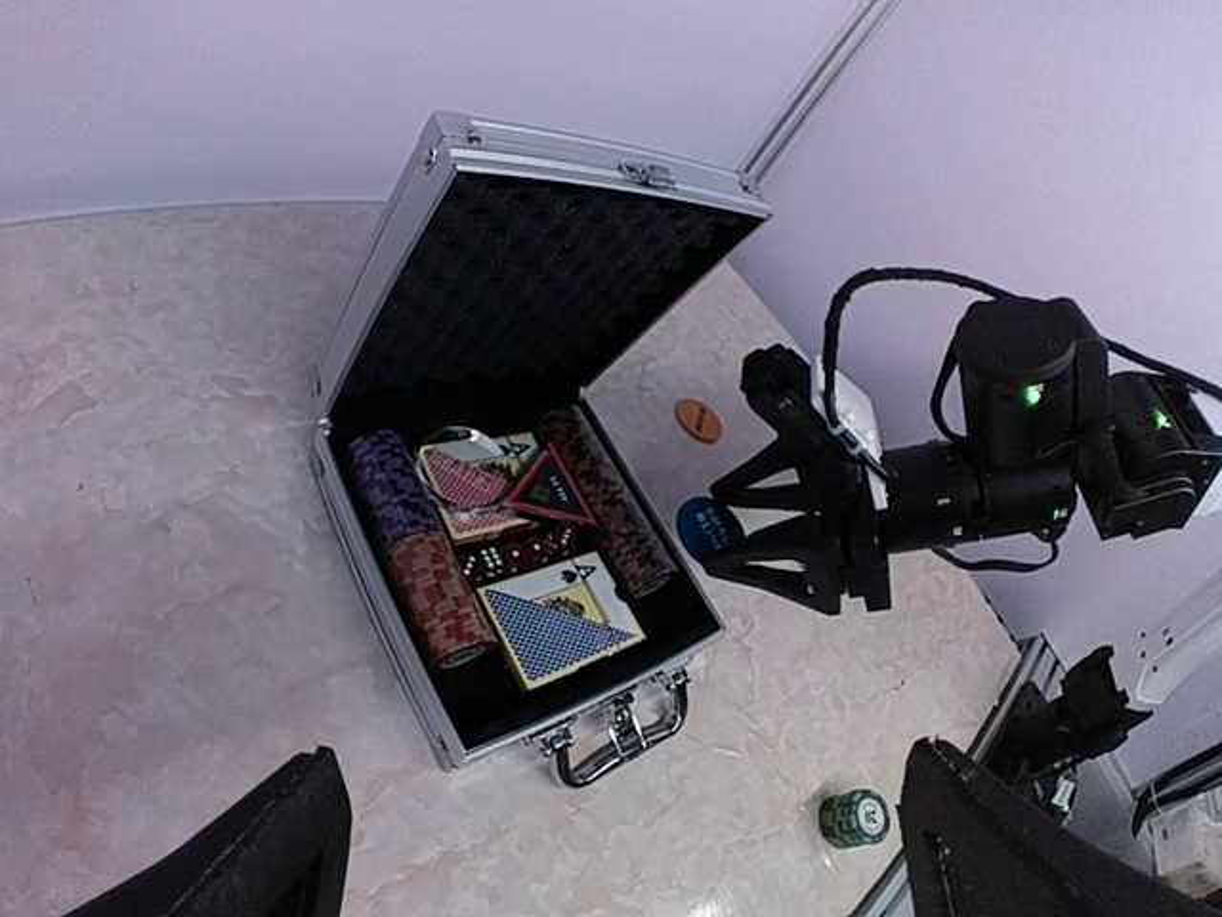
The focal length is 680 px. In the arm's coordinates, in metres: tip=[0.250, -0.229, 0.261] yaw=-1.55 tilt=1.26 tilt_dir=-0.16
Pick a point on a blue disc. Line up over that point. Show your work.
Blue disc: at (707, 524)
Where the gripper would land: (360, 896)
Offset right in the picture ≈ 0.140 m
Offset up in the picture ≈ 0.205 m
Picture right, in the arm's axes = (cos(yaw), sin(yaw)) = (cos(-1.55), sin(-1.55)) = (0.021, -1.000)
Picture up, in the arm's axes = (-sin(yaw), cos(yaw)) = (1.000, 0.021)
Move = offset right * picture right + offset up * picture up = 0.140 * (0.021, -1.000) + 0.205 * (1.000, 0.021) = (0.208, -0.136) m
New position = tip + move = (0.250, -0.229) + (0.208, -0.136) = (0.458, -0.365) m
Length of the move = sqrt(0.208^2 + (-0.136)^2) = 0.249 m
Lined up already (within 0.02 m)? 0.249 >= 0.02, so no
